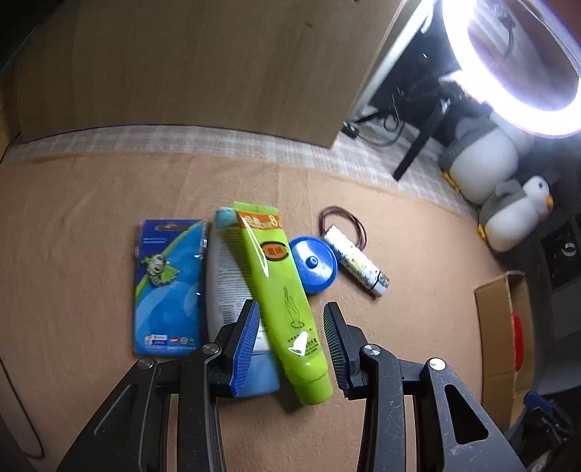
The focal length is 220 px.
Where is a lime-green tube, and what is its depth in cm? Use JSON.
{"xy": [287, 317], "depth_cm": 14.6}
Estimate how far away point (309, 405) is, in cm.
14.8
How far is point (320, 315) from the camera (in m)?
0.18
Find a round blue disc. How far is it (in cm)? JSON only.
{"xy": [315, 261], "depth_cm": 18.8}
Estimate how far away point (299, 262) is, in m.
0.18
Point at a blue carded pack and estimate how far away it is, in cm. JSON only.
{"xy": [170, 248], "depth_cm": 15.9}
